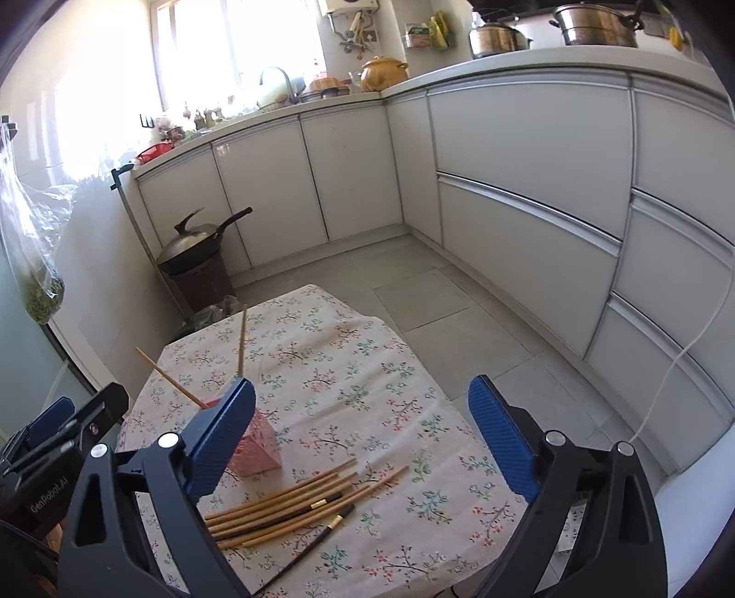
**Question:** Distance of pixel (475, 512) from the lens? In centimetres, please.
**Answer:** 24.1 cm, roughly.

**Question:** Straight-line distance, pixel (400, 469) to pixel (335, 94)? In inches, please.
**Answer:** Straight line: 59.2 in.

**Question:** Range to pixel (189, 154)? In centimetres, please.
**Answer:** Approximately 94.9 cm.

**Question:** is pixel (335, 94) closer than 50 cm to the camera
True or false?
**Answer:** False

